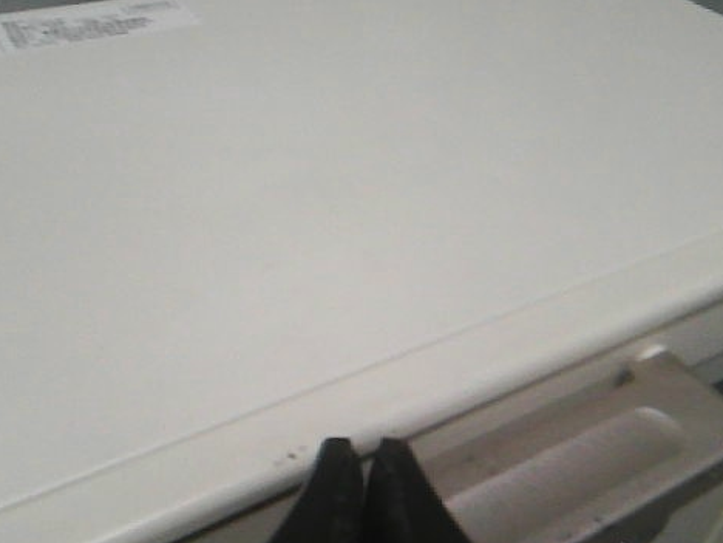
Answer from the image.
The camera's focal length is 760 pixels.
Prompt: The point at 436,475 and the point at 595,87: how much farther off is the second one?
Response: ~95 mm

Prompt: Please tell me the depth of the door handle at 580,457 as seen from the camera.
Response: ~141 mm

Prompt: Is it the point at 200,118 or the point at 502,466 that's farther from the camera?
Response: the point at 200,118

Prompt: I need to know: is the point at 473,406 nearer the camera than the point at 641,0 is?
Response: yes

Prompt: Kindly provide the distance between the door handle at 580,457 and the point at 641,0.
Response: ~211 mm

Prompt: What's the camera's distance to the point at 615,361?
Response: ~157 mm

